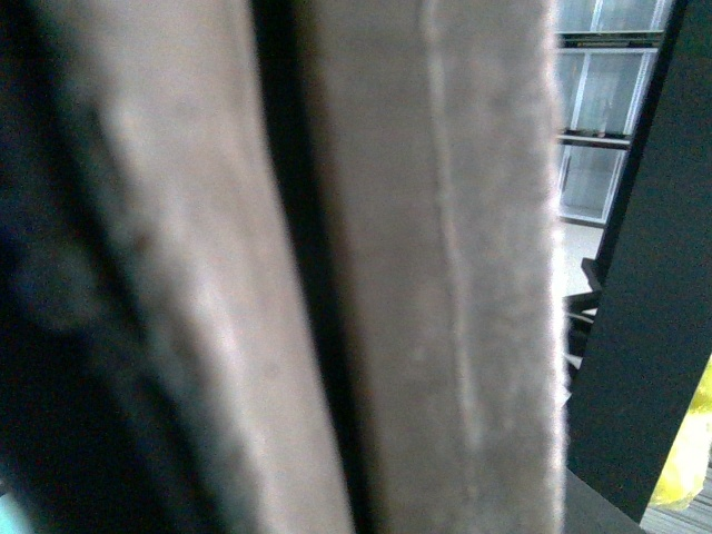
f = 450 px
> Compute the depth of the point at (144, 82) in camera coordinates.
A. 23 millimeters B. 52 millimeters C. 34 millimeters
B. 52 millimeters
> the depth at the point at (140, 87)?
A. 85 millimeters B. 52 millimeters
B. 52 millimeters
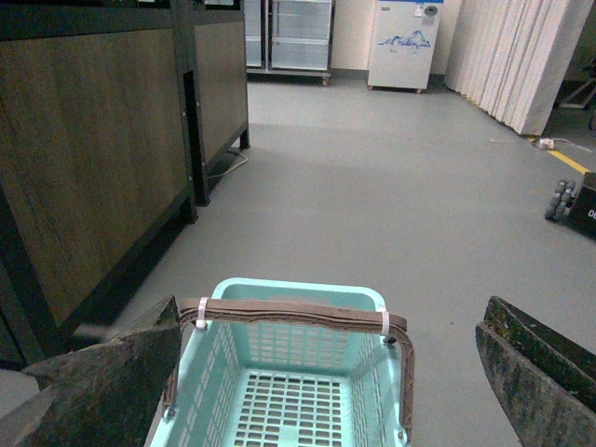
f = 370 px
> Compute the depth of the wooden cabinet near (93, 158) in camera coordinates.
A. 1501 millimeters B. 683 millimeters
B. 683 millimeters
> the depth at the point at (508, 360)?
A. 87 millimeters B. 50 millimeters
A. 87 millimeters
